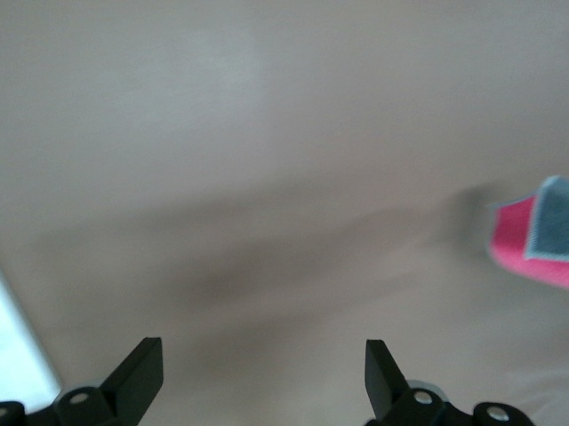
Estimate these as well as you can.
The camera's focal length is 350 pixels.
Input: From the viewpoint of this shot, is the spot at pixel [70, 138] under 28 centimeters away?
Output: Nope.
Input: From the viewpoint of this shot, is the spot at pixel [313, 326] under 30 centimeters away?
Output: Nope.
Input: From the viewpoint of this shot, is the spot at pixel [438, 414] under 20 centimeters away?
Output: Yep.
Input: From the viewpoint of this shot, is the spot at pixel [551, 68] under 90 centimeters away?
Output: Yep.
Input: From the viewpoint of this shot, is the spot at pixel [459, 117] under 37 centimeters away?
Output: Nope.
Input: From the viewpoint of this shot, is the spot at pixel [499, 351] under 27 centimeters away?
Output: Nope.
